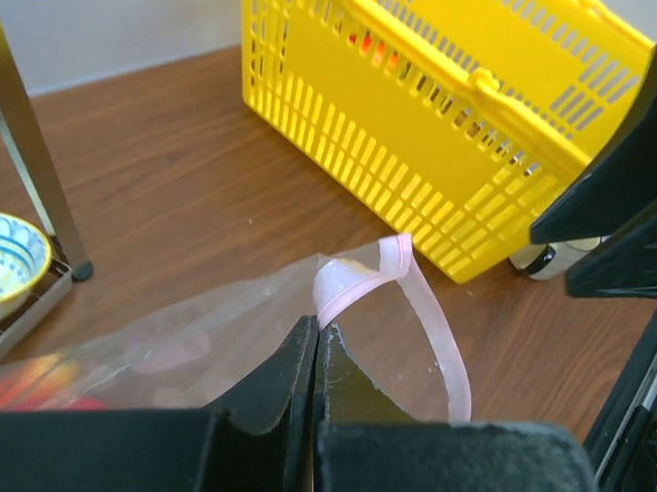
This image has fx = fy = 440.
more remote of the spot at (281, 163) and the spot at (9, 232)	The spot at (281, 163).
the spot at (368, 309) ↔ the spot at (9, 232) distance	33.6 centimeters.
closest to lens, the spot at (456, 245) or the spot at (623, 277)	The spot at (623, 277).
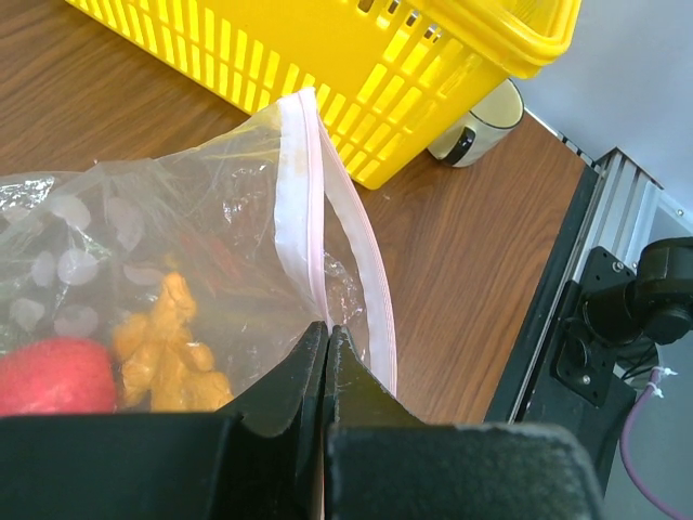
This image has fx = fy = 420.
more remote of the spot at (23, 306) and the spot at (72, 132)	The spot at (72, 132).
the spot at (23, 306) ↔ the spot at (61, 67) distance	23.7 centimeters.
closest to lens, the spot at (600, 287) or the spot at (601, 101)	The spot at (600, 287).
